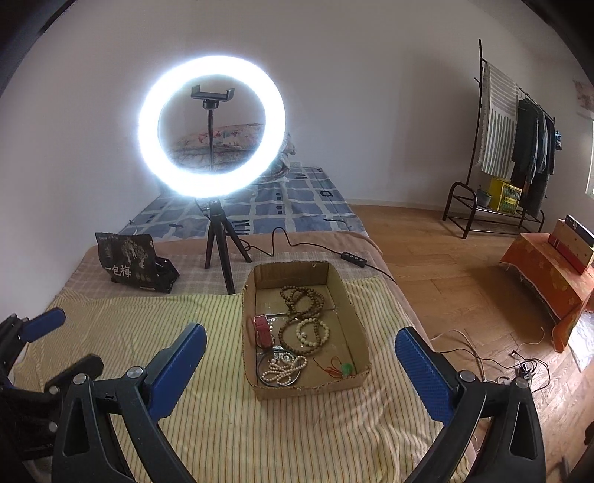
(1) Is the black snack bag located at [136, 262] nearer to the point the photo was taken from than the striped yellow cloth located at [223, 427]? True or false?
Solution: false
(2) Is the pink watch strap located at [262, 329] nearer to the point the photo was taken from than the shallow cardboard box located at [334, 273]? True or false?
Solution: true
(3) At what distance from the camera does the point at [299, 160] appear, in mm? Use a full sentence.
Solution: The depth of the point at [299, 160] is 1620mm.
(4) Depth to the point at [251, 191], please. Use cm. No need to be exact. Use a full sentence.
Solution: The distance from the camera to the point at [251, 191] is 110cm.
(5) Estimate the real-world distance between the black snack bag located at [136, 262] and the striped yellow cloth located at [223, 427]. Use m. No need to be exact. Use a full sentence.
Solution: The segment joining the black snack bag located at [136, 262] and the striped yellow cloth located at [223, 427] has a length of 0.40m.
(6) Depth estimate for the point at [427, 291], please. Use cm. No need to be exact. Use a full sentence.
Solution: Relative to the camera, the point at [427, 291] sits at a depth of 96cm.
